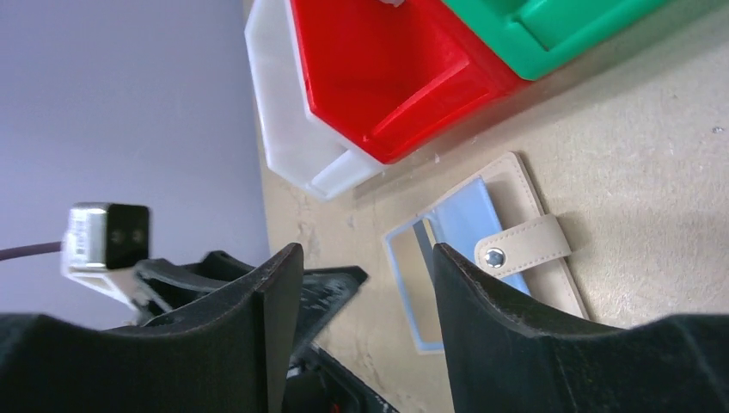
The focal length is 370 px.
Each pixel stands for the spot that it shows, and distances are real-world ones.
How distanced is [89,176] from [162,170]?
0.105m

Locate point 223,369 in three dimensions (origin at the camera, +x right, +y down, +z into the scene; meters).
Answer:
(-0.027, 0.028, 0.067)

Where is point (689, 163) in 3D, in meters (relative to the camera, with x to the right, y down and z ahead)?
(0.121, -0.019, 0.140)

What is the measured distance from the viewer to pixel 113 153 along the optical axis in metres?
0.607

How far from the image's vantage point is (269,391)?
0.096m

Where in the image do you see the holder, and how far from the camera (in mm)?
(507, 249), 186 mm

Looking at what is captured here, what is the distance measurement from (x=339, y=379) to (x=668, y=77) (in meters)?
0.427

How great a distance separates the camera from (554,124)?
18.5cm

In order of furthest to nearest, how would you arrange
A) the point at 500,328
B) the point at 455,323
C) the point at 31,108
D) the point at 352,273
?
the point at 31,108 → the point at 352,273 → the point at 455,323 → the point at 500,328

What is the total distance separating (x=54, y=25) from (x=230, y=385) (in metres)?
0.748

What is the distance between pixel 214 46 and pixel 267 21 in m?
0.408

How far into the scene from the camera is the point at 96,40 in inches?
23.33

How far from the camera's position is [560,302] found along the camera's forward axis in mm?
191

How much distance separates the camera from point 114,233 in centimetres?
23.3

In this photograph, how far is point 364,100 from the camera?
253 millimetres

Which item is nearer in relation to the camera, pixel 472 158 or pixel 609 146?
pixel 609 146

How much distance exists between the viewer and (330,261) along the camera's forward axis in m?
0.448

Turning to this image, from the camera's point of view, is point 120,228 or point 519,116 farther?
point 120,228
